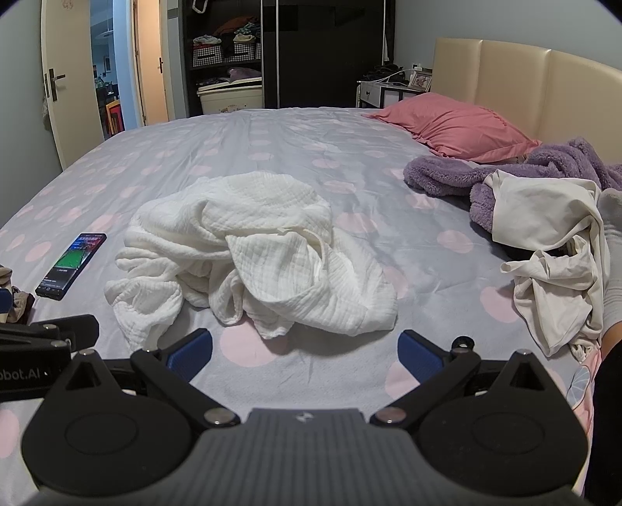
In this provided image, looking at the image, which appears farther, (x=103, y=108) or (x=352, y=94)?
(x=103, y=108)

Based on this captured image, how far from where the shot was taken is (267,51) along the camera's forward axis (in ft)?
5.992

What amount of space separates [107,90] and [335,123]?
11.526 ft

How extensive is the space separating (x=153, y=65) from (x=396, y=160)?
3771 mm

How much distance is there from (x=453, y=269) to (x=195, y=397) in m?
0.400

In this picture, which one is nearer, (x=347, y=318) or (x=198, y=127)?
(x=347, y=318)

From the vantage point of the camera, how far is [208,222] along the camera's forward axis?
27.7cm

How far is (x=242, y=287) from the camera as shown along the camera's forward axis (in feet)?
0.946

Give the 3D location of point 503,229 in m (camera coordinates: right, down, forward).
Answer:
(0.300, -0.051, 0.373)

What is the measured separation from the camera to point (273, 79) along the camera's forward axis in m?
1.981

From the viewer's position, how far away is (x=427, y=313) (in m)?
0.322

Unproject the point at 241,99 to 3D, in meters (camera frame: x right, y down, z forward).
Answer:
(-0.557, -1.364, 2.114)

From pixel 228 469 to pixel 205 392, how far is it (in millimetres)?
233

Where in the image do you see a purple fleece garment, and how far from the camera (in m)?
(446,175), 0.520 m

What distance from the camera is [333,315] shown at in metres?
0.264

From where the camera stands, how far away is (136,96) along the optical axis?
2.585m

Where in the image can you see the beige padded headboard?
(545, 82)

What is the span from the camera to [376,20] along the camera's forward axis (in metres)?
1.702
